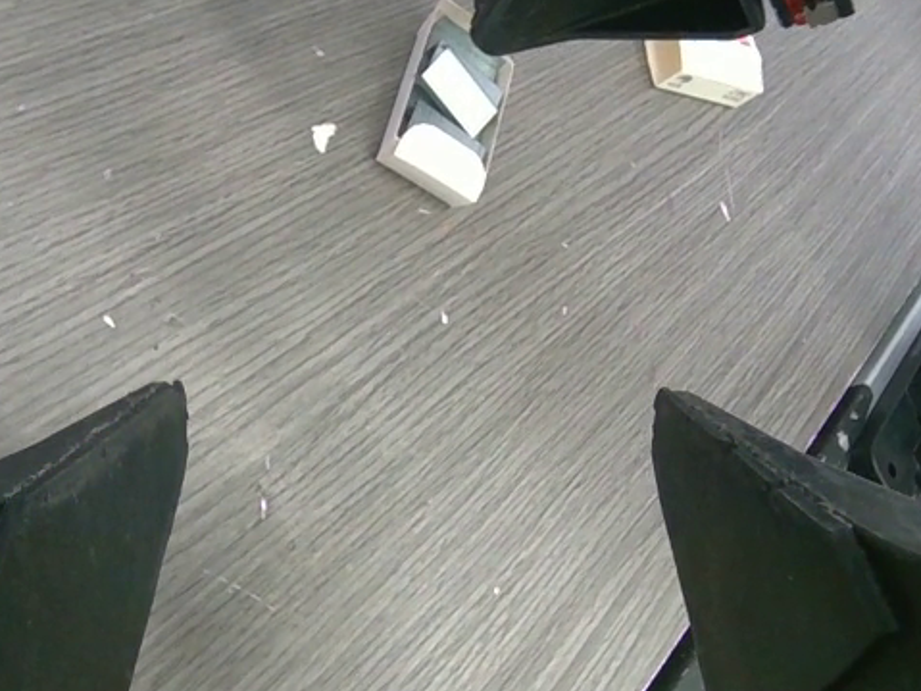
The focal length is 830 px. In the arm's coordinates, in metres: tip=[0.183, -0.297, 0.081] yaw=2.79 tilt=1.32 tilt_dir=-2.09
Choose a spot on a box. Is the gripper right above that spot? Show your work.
Box: pixel (706, 72)
Where the gripper would land: (266, 473)
Gap right in the image: about 0.165 m
Gap up in the image: about 0.177 m
Image right, in the arm's axes = (cos(yaw), sin(yaw)) = (cos(2.79), sin(2.79)) = (-0.939, 0.344)
Image up, in the arm's axes = (-sin(yaw), cos(yaw)) = (-0.344, -0.939)
Move = gap right * image right + gap up * image up = 0.165 * (-0.939, 0.344) + 0.177 * (-0.344, -0.939) = (-0.216, -0.109) m
Target = tip + move = (0.183, -0.297) + (-0.216, -0.109) = (-0.033, -0.406) m
Distance to move = sqrt((-0.216)^2 + (-0.109)^2) = 0.242 m
Lined up (within 0.02 m)? 0.242 >= 0.02, so no
